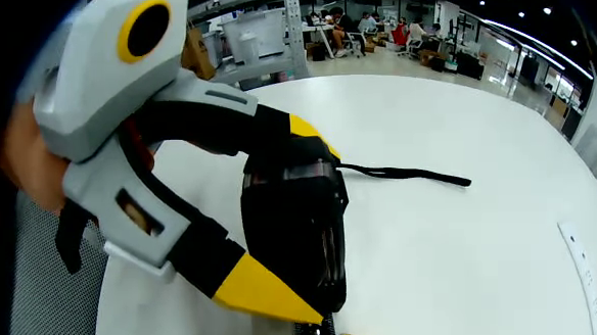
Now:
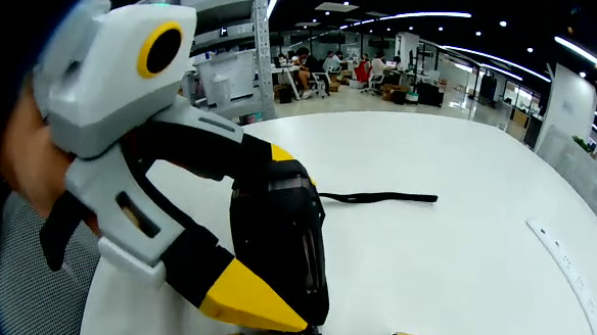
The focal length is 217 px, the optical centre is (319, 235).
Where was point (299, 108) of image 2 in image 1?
[332, 67]
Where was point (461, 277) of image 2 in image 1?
[481, 274]
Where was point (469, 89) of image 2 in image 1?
[510, 67]
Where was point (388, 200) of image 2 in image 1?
[419, 178]
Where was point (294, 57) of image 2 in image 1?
[328, 16]
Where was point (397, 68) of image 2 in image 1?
[436, 35]
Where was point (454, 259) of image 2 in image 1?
[477, 254]
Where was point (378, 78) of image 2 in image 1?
[416, 42]
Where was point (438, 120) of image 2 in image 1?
[475, 95]
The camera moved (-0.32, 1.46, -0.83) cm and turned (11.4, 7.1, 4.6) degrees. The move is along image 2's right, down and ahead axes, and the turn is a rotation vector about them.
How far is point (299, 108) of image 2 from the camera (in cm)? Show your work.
Same point in image 1: (332, 67)
Lens distortion: too large to triangulate
Depth by eye ≈ 310.6 cm
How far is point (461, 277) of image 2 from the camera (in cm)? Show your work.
Same point in image 1: (481, 274)
Lens distortion: too large to triangulate
Depth by eye ≈ 15.2 cm
